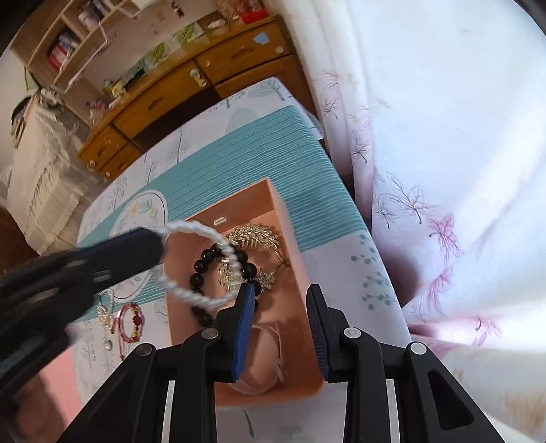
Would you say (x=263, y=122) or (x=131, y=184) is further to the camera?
(x=131, y=184)

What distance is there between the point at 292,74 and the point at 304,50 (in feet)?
1.364

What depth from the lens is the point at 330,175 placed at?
0.895 ft

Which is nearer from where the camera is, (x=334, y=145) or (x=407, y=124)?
(x=407, y=124)

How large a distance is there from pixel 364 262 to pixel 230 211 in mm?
164

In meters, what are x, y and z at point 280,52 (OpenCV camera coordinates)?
(0.027, -0.793, 0.812)

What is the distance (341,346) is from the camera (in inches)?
2.71

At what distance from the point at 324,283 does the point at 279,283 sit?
4.8 cm

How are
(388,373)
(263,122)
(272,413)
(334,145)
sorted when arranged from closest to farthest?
(388,373), (272,413), (263,122), (334,145)

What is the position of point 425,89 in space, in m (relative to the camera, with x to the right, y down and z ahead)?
(0.161, -0.145, 0.162)

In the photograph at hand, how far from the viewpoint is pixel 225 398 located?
16.5 cm

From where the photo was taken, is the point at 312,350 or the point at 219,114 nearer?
the point at 312,350

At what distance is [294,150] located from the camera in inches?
12.19

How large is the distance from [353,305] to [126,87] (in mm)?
1875

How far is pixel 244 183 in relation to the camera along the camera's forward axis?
315mm

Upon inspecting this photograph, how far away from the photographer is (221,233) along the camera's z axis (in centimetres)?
28.6

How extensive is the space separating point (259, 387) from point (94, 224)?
625 millimetres

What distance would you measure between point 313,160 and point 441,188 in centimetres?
19.6

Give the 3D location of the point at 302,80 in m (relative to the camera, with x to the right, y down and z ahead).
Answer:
(0.144, -0.708, 0.936)

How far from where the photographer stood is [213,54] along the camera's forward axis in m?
0.780

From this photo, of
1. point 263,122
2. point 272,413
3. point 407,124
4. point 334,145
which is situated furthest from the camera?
point 334,145

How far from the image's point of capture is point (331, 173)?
27.4 cm

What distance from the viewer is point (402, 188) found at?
35.7 cm
